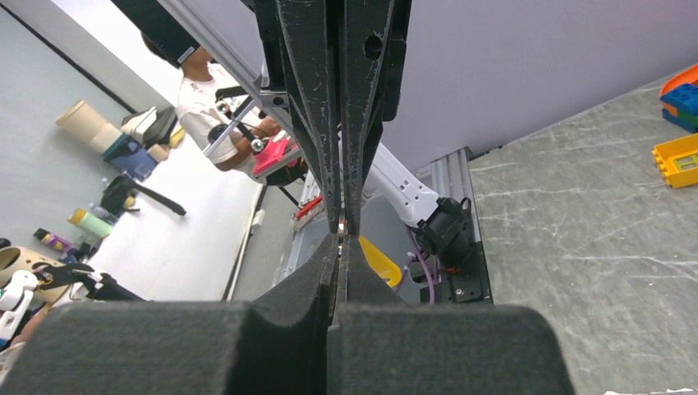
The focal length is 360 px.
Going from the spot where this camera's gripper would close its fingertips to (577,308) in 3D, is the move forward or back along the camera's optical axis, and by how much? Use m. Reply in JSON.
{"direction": "forward", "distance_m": 0.348}

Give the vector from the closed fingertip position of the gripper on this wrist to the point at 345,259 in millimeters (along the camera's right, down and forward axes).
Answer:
(3, 1, -39)

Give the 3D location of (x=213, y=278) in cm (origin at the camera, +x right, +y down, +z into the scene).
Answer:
(-105.5, 61.4, 264.6)

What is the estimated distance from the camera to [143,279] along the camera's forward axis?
227.0 cm

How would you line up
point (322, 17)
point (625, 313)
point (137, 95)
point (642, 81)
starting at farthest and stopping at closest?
point (137, 95), point (642, 81), point (625, 313), point (322, 17)

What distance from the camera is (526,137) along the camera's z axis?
2.509ft

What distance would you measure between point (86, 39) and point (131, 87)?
413 millimetres

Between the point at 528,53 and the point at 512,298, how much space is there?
1.505ft

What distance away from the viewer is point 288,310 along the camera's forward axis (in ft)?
0.23

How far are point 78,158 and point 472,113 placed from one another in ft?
8.99

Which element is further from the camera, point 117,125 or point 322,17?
point 117,125

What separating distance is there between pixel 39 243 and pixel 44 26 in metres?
1.64

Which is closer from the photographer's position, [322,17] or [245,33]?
[322,17]

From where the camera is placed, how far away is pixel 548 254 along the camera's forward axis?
1.872ft

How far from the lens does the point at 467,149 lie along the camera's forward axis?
849 mm

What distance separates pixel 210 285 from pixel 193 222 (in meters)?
0.49

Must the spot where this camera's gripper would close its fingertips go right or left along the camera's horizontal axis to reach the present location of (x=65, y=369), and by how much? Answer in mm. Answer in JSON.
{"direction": "left", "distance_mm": 19}

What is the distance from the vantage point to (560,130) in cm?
72.2

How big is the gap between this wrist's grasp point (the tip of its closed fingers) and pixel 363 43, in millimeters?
82

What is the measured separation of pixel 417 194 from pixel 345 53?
0.43m

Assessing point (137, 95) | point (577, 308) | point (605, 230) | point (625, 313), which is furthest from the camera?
point (137, 95)

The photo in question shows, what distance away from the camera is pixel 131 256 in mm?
2269

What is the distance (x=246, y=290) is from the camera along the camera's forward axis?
2535mm

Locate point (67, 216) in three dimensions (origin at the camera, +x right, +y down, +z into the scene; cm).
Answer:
(-183.5, 13.4, 225.4)

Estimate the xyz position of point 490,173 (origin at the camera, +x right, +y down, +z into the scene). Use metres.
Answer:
(0.290, -0.048, 0.762)

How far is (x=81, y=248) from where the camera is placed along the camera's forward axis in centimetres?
218.8

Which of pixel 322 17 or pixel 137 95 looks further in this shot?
pixel 137 95
